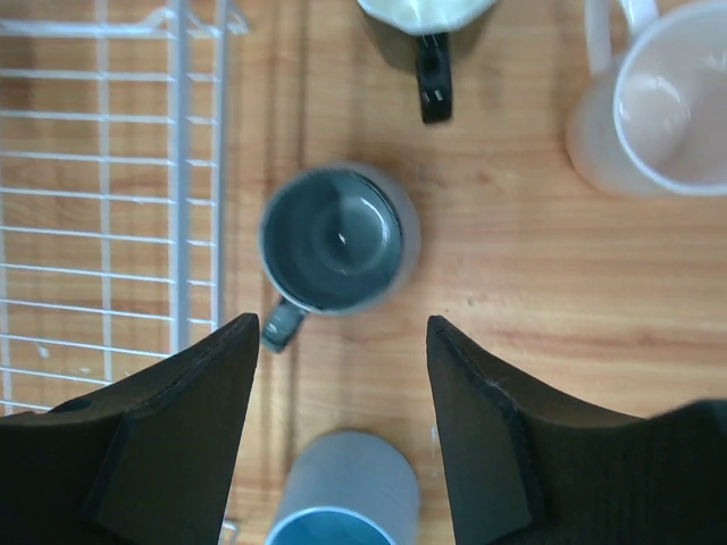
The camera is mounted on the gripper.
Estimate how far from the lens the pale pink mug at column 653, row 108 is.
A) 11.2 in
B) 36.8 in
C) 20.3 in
A
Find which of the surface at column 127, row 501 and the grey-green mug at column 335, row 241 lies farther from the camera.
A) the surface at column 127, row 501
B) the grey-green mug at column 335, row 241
B
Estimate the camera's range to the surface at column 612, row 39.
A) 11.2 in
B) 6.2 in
A
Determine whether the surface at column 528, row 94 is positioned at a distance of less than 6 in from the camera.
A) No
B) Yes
A
